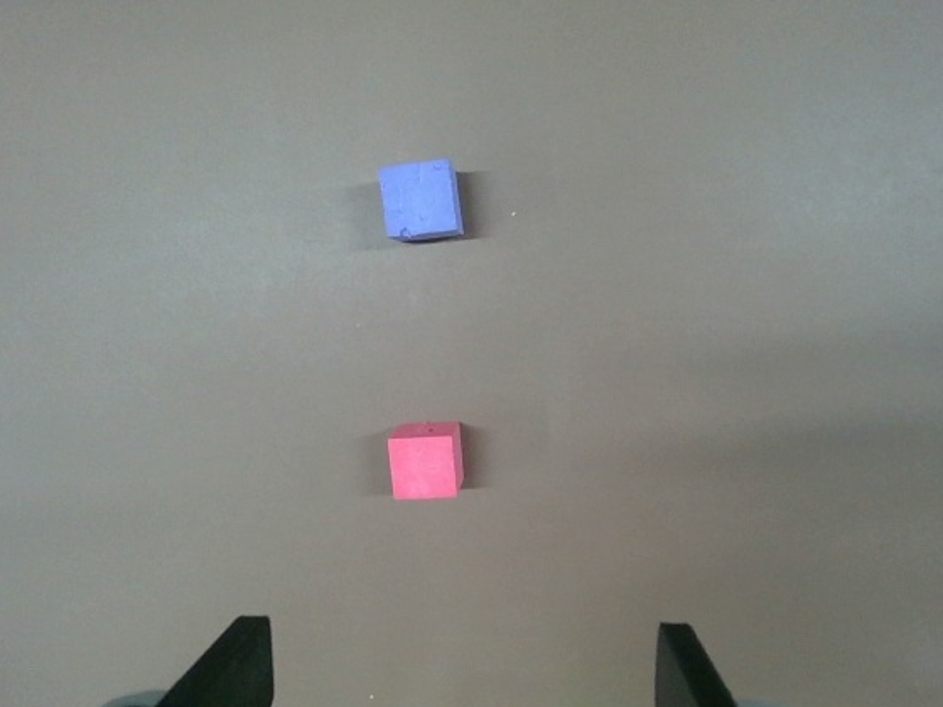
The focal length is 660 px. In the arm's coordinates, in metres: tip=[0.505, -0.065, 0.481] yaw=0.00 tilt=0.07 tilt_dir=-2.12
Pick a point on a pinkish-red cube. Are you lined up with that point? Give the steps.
Pinkish-red cube: pixel (425, 461)
Where the gripper would land: (515, 400)
Gap right in the image ≈ -0.083 m
Gap up in the image ≈ -0.048 m
Image right, in the arm's axes = (cos(yaw), sin(yaw)) = (cos(0.00), sin(0.00)) = (1.000, 0.000)
Image up, in the arm's axes = (-sin(yaw), cos(yaw)) = (0.000, 1.000)
Move = gap right × image right + gap up × image up = -0.083 × (1.000, 0.000) + (-0.048) × (0.000, 1.000) = (-0.083, -0.048) m
Target = tip + move = (0.505, -0.065) + (-0.083, -0.048) = (0.422, -0.113) m
Length of the move = √((-0.083)² + (-0.048)²) = 0.096 m
Lined up (within 0.02 m)? 0.096 ≥ 0.02, so no
